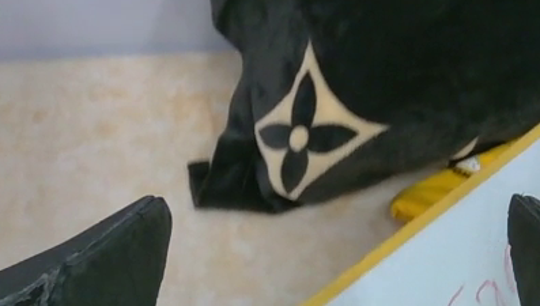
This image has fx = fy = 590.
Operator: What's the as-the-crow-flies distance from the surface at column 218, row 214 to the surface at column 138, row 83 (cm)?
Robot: I'd say 20.7 cm.
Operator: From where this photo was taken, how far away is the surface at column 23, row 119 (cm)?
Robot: Estimated at 67.2 cm.
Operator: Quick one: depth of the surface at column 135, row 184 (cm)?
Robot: The depth is 63.0 cm.
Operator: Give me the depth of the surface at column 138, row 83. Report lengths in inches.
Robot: Roughly 28.3 in from the viewpoint.
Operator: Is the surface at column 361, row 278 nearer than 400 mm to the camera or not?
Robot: yes
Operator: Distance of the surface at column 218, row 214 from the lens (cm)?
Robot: Close to 61.5 cm.
